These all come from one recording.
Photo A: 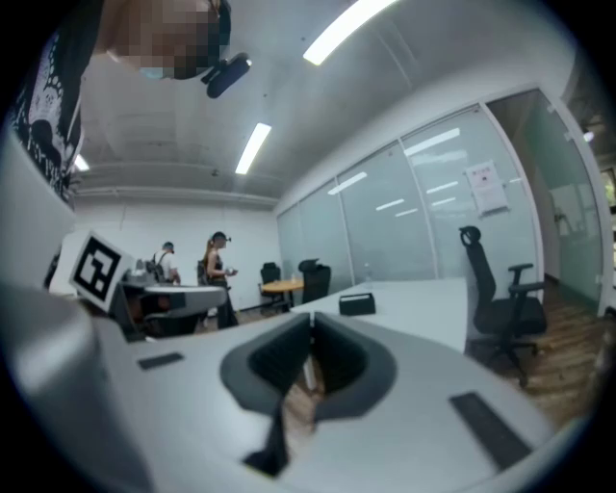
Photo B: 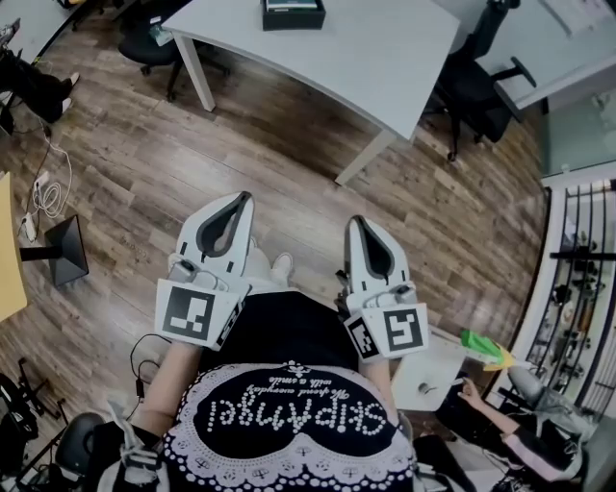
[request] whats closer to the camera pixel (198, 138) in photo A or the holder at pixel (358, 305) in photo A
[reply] The holder at pixel (358, 305) in photo A.
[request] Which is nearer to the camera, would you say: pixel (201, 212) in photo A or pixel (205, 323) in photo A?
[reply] Pixel (205, 323) in photo A.
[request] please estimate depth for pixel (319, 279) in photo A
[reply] 1.52 m.
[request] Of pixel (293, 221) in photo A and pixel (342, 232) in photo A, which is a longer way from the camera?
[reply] Pixel (293, 221) in photo A.
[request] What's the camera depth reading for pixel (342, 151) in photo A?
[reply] 2.12 m.
